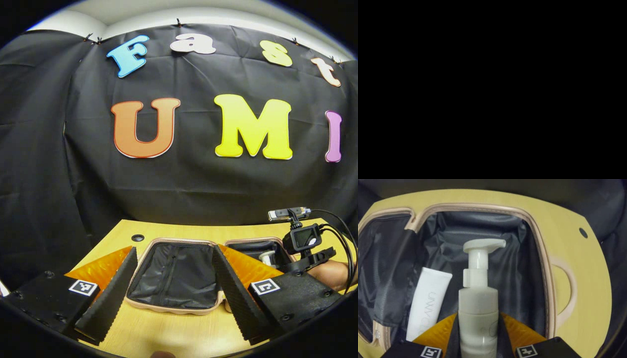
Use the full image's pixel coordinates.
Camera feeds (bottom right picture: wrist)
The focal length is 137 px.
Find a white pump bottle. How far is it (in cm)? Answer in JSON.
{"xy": [478, 311], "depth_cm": 11.4}
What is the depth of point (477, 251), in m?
0.13
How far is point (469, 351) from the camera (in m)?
0.11
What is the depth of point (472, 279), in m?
0.12
